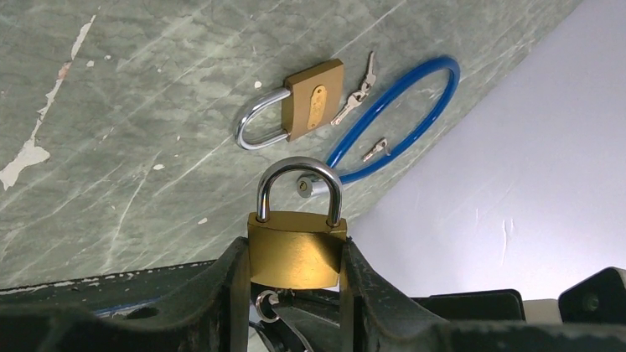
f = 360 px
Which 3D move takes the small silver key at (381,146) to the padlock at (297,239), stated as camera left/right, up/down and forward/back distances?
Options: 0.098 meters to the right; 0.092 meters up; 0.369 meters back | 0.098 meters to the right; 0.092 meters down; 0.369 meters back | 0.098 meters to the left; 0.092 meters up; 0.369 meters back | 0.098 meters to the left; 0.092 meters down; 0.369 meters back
0.098 meters to the left; 0.092 meters down; 0.369 meters back
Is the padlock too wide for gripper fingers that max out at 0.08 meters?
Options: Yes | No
No
